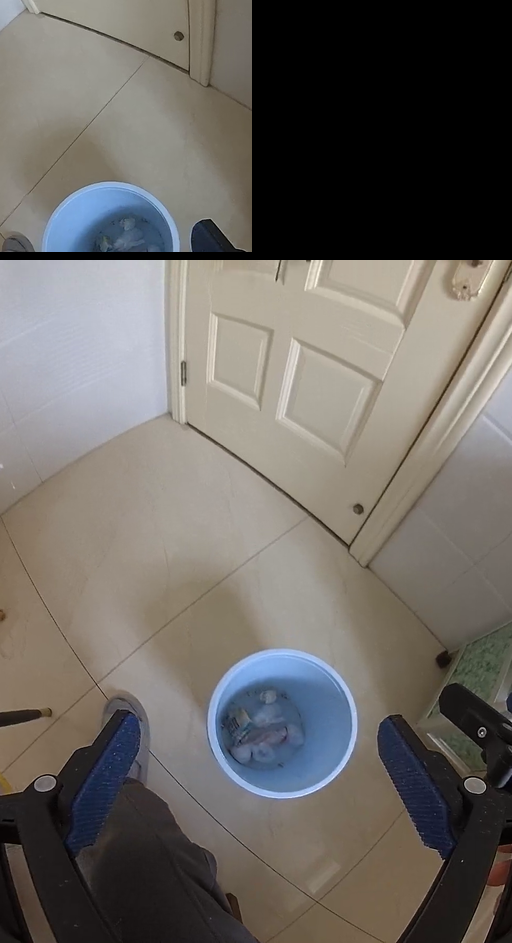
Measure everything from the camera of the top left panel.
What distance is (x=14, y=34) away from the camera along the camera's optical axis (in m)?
1.209

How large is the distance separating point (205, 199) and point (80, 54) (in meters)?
0.729

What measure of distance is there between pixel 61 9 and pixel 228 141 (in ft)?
2.938

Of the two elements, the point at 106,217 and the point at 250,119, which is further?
the point at 250,119

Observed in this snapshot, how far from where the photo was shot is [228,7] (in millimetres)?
564

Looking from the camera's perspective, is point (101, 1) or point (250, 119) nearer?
point (250, 119)

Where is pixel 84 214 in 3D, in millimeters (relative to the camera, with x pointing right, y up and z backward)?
(-88, -194, -557)

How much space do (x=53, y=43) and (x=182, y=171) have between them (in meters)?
0.778

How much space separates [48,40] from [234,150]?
897 millimetres

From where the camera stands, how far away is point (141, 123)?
862 mm

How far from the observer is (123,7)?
85.1 cm

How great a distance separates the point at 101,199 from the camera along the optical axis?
0.537 metres

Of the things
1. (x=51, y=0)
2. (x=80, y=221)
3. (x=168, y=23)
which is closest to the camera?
(x=80, y=221)

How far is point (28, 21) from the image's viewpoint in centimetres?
123.9

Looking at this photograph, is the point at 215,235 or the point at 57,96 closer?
the point at 215,235

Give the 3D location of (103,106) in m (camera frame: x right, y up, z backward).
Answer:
(-0.076, 0.069, -0.917)

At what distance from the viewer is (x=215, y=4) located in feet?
1.909

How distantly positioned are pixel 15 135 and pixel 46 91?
0.208 m

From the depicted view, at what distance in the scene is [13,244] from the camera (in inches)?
26.76

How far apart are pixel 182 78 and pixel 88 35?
458mm

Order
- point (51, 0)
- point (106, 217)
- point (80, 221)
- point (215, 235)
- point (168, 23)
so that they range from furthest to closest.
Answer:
point (51, 0)
point (168, 23)
point (106, 217)
point (80, 221)
point (215, 235)

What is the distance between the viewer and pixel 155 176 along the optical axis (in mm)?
772

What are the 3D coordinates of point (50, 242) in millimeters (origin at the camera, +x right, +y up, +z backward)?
(-141, -228, -468)
